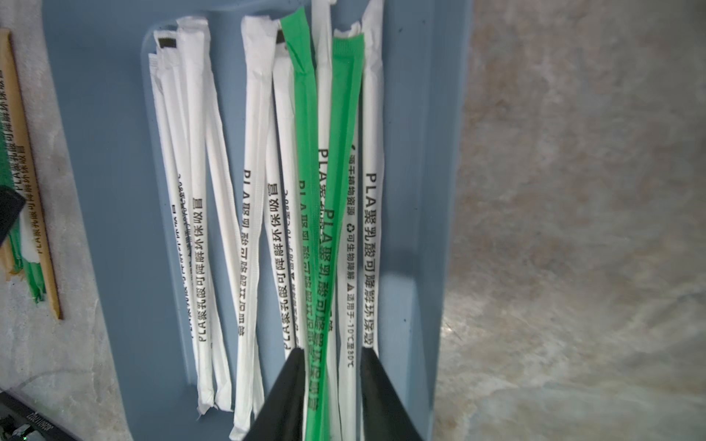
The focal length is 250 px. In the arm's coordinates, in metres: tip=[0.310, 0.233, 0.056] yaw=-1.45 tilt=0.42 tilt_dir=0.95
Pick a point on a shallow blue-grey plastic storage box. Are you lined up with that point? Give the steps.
Shallow blue-grey plastic storage box: pixel (99, 32)
Going straight down, the gripper lands at: (366, 311)
Offset right in the picture ~ -0.143 m
Offset up in the picture ~ 0.133 m
Picture right, in the arm's axes = (cos(yaw), sin(yaw)) = (cos(-1.45), sin(-1.45)) = (0.121, -0.993)
Picture up, in the arm's axes = (-sin(yaw), cos(yaw)) = (0.993, 0.121)
Move = offset right * picture right + offset up * picture up = -0.143 * (0.121, -0.993) + 0.133 * (0.993, 0.121) = (0.115, 0.158) m
Target = tip + move = (0.310, 0.233) + (0.115, 0.158) = (0.425, 0.391) m
Distance to move = sqrt(0.115**2 + 0.158**2) = 0.195 m
Lined up (within 0.02 m)? 0.195 >= 0.02, so no
